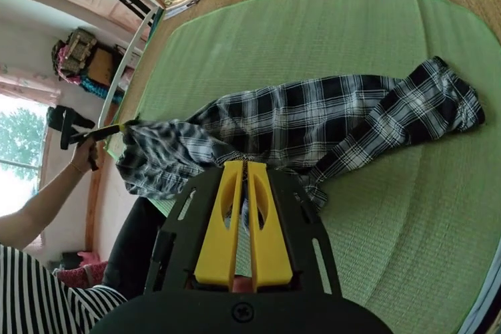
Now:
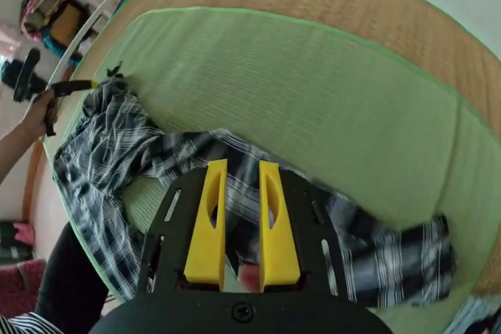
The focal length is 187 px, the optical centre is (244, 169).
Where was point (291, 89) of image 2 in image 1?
[297, 25]
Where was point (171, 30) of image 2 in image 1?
[204, 29]
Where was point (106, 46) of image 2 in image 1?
[151, 62]
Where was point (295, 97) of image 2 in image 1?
[300, 28]
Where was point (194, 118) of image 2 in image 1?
[235, 65]
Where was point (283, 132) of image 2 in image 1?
[299, 47]
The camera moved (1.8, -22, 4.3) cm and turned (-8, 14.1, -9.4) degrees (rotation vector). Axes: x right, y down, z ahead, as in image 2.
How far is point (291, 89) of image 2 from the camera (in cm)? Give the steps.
Match in image 1: (297, 25)
Lens distortion: too large to triangulate
Estimated depth ≈ 26.8 cm
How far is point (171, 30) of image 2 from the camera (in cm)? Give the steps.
Match in image 1: (204, 29)
Lens distortion: too large to triangulate
Estimated depth ≈ 37.7 cm
